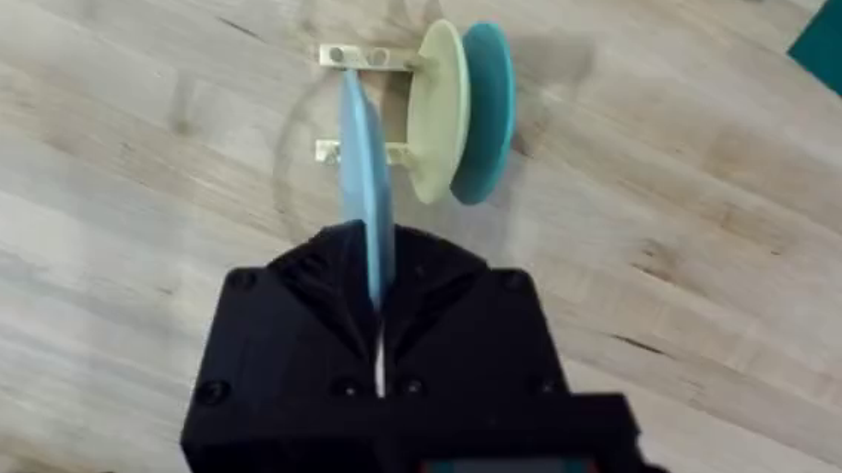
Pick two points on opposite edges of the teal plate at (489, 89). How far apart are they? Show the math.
Actual size ≈ 10.3 cm
Edges: (478, 202), (492, 24)
Apparent size = √((492 − 478)² + (202 − 24)²) = 179 px
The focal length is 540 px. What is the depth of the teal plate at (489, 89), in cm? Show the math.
Distance = focal length × actual size ÷ apparent size = 540 × 10.3 ÷ 179 = 31.1 cm
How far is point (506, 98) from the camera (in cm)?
29.3
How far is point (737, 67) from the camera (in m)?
0.409
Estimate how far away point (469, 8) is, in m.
0.393
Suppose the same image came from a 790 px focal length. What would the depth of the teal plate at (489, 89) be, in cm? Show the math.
Distance = focal length × actual size ÷ apparent size = 790 × 10.3 ÷ 179 = 45.5 cm
